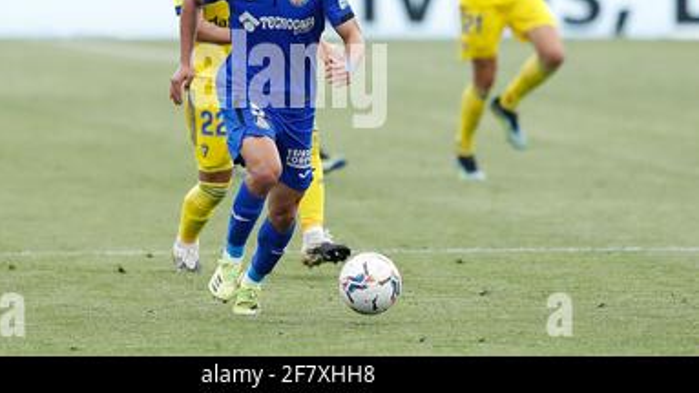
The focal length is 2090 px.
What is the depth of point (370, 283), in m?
8.672
